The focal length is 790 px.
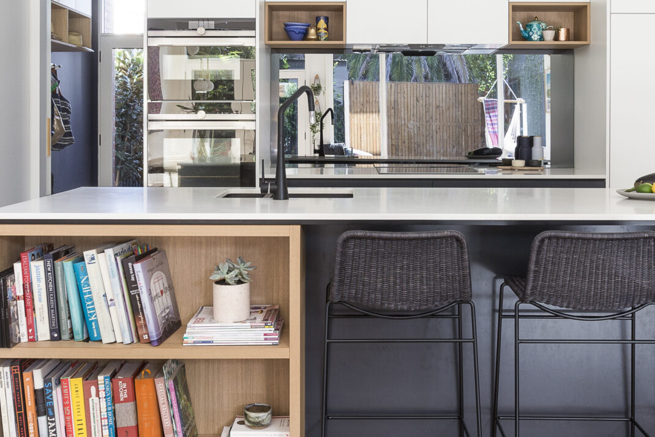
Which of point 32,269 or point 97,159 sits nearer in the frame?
point 32,269

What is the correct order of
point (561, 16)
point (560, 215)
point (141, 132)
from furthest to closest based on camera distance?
point (141, 132) > point (561, 16) > point (560, 215)

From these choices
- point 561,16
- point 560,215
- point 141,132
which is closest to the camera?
point 560,215

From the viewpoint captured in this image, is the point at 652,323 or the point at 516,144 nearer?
the point at 652,323

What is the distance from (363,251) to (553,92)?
2980 millimetres

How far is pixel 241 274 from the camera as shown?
2427 mm

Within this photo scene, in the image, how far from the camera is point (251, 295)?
2691 millimetres

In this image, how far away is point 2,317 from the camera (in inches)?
96.6

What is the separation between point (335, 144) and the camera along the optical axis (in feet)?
16.0

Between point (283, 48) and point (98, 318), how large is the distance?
8.46 ft

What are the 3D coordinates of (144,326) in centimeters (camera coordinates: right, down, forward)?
(-54, 31, 245)

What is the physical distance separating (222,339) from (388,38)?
2.50 meters

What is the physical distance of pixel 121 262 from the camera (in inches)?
95.4

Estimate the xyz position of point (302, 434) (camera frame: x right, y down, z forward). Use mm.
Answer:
(-70, 641, 2497)

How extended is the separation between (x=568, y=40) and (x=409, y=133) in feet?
3.63

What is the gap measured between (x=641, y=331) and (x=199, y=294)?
1449 millimetres

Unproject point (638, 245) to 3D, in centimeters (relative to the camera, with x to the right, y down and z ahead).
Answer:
(86, 7, 216)

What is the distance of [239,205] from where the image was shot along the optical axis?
8.36 ft

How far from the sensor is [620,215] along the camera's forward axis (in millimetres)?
2263

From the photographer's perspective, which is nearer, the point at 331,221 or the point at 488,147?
the point at 331,221

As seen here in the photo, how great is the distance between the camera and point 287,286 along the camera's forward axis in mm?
2607

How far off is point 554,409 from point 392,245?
900 mm

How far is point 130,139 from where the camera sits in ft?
22.3
